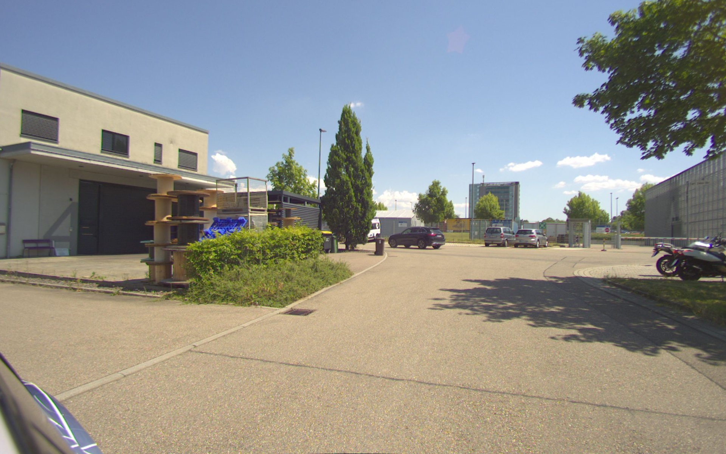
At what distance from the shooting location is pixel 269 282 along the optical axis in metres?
7.95

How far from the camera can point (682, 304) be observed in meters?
6.70

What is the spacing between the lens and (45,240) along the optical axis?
19.7 metres

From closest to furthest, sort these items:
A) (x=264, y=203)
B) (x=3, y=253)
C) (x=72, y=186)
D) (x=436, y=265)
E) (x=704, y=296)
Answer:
(x=704, y=296), (x=264, y=203), (x=436, y=265), (x=3, y=253), (x=72, y=186)

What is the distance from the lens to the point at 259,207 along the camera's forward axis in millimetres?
11268

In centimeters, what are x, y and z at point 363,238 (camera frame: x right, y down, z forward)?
(44, 83, 2465)

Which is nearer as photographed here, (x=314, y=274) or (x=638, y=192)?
(x=314, y=274)

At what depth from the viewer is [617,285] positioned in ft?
30.6

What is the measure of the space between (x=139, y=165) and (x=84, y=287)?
43.0 feet

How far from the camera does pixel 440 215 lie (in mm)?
37276

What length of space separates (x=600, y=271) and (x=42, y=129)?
26.4 metres

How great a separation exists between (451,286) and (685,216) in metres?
51.4

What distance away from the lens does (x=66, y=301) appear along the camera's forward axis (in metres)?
8.20

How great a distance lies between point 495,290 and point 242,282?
5.86m

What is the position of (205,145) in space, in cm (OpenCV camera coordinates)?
(-1166, -602, 2902)

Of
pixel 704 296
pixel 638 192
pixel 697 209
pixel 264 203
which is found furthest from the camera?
pixel 638 192

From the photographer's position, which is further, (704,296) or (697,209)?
(697,209)

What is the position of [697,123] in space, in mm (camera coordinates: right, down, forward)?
(8335, -2423, 9238)

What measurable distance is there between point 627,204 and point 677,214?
96.0 ft

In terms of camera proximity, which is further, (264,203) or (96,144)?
(96,144)

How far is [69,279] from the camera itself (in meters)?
10.8

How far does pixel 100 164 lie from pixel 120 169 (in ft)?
3.57

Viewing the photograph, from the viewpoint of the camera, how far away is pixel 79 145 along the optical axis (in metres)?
21.1
